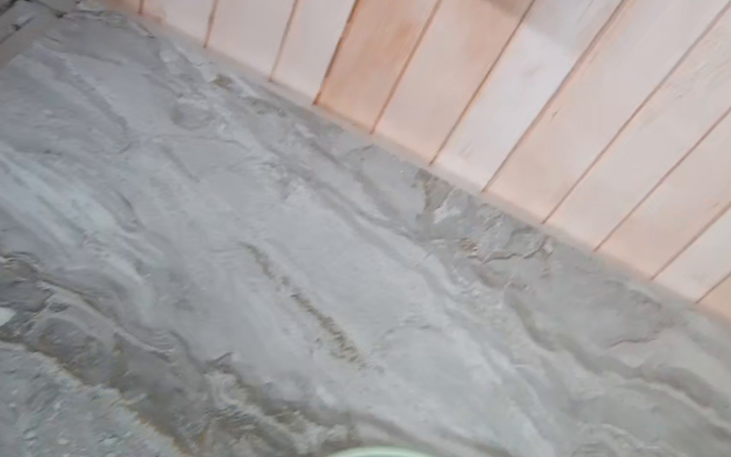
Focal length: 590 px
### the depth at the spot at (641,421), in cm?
49.6 cm

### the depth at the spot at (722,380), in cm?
58.1 cm

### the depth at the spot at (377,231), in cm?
50.3 cm

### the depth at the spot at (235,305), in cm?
39.9 cm

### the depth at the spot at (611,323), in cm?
56.3 cm

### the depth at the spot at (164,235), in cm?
41.2 cm

